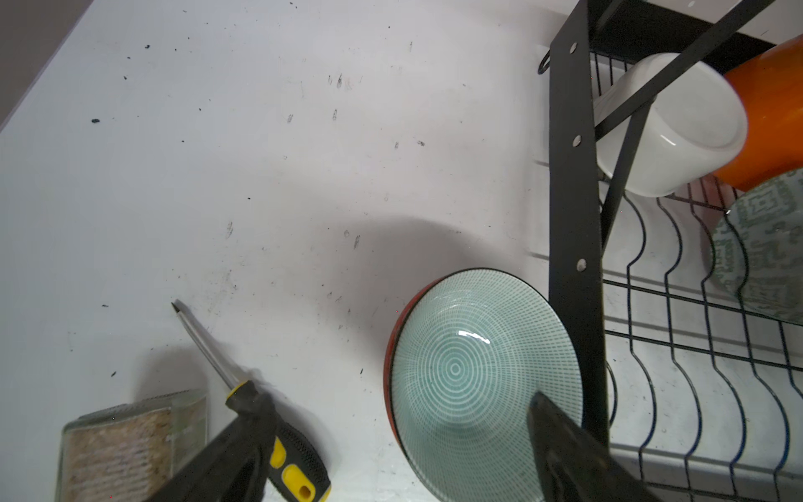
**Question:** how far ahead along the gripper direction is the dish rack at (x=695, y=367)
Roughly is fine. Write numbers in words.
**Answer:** Ten centimetres

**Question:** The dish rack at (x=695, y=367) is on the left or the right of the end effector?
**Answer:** Right

